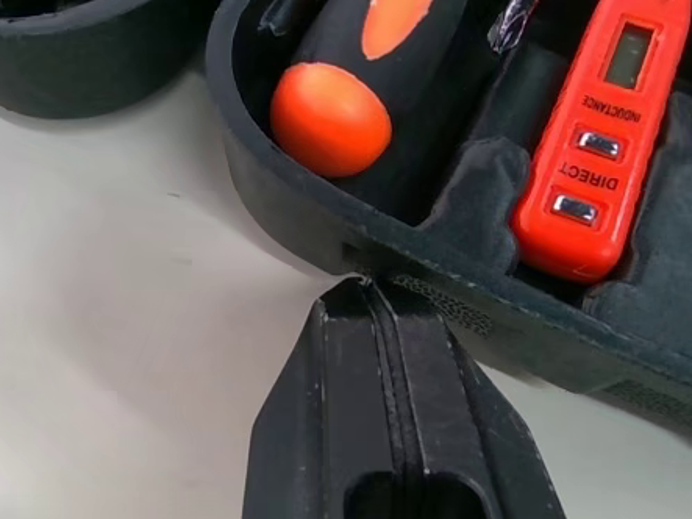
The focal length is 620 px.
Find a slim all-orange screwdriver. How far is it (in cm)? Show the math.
Pixel: (597, 125)
Endpoints: (571, 65), (667, 97)
Apparent span = √((667 - 571)² + (97 - 65)²) = 101 px
True span ≈ 1.8 cm
Depth = focal length · true span / apparent span = 620 · 1.8 / 101 = 11.0 cm
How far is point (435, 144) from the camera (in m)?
0.112
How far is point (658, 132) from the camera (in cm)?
10.7
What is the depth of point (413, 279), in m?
0.088
